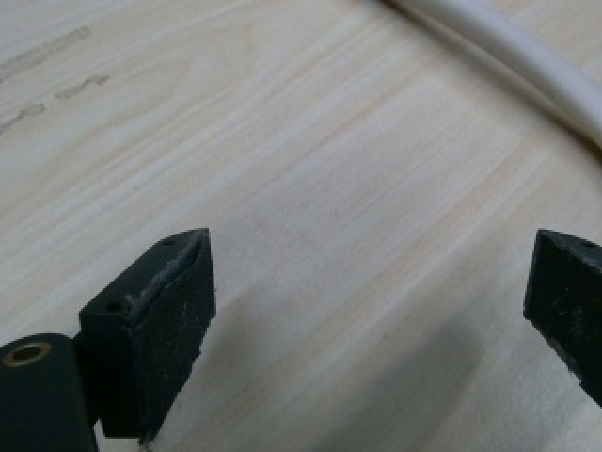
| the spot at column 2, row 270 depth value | 12 centimetres. |
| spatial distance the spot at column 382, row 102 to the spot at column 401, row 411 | 10 centimetres. |
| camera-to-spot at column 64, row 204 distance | 13 centimetres. |
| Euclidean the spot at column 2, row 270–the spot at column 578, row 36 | 23 centimetres. |
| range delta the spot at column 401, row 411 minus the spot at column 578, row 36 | -6 centimetres. |
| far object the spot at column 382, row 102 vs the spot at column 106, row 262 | The spot at column 382, row 102. |
